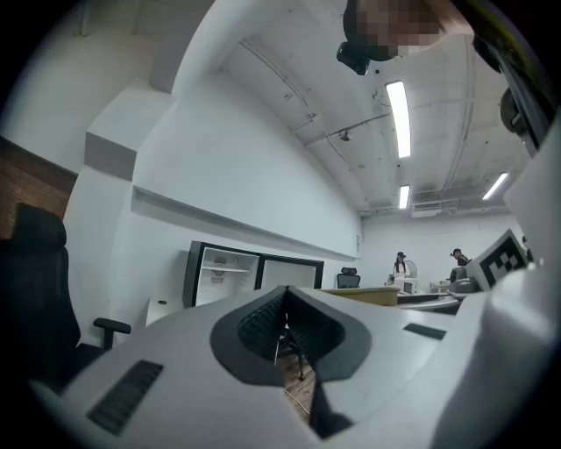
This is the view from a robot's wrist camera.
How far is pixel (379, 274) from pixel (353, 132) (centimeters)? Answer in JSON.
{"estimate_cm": 434.1}

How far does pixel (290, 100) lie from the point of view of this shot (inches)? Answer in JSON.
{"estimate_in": 56.3}

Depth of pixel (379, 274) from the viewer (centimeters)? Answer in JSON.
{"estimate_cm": 376.9}

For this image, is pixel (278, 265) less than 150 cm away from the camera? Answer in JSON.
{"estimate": true}

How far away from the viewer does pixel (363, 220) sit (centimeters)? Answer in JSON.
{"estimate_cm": 462.1}

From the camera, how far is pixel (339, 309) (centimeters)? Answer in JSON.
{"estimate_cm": 6.8}

